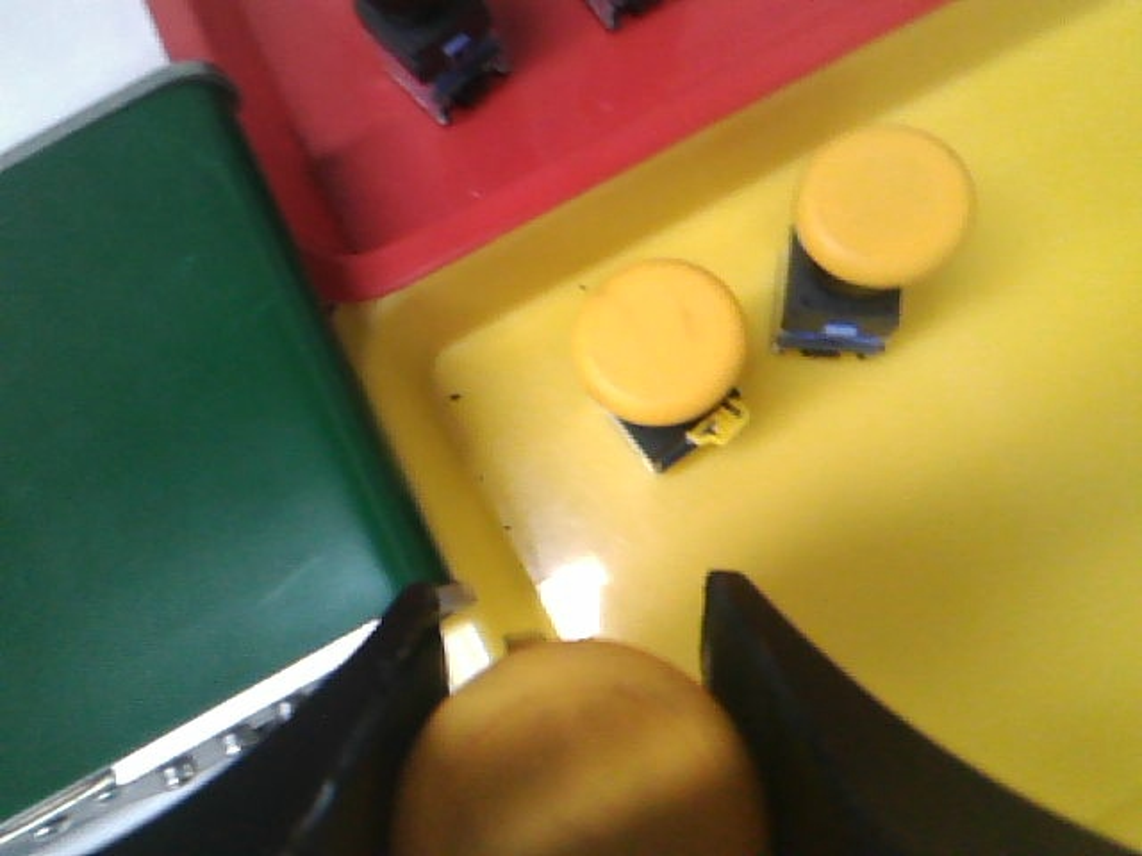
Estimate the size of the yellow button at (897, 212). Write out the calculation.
Real size: about 3.6 cm
Opposite edges: (807, 167), (959, 243)
Size in the image = sqrt((959 - 807)^2 + (243 - 167)^2) = 170 px
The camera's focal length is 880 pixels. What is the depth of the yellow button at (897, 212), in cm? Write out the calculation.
Depth = focal length * real size / size in the image = 880 * 3.6 / 170 = 18.6 cm
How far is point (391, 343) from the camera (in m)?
0.250
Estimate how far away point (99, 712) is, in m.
0.194
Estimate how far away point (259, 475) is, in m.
0.203
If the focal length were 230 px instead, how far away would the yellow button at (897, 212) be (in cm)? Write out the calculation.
Depth = focal length * real size / size in the image = 230 * 3.6 / 170 = 4.9 cm
